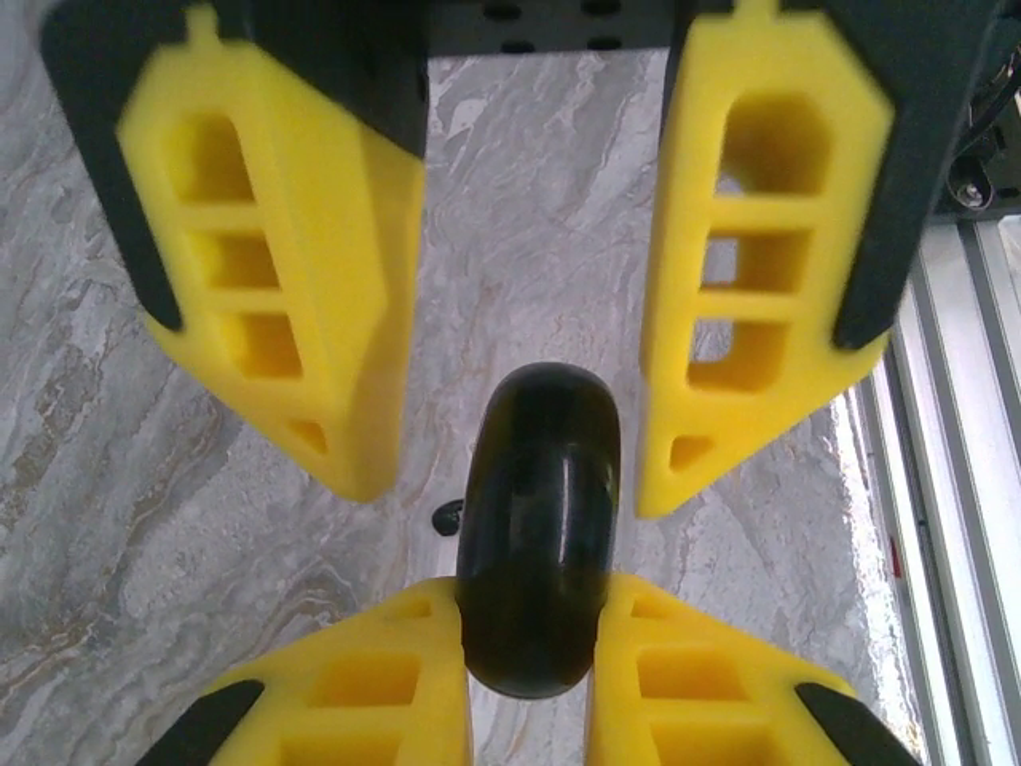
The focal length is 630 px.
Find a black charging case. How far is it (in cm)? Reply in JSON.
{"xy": [540, 527], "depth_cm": 7.4}
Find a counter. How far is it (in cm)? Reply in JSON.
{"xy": [192, 527], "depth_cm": 36.5}
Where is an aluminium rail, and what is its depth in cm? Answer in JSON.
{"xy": [957, 479], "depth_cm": 30.1}
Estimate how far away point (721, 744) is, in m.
0.056
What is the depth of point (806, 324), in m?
0.069
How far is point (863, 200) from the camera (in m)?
0.062
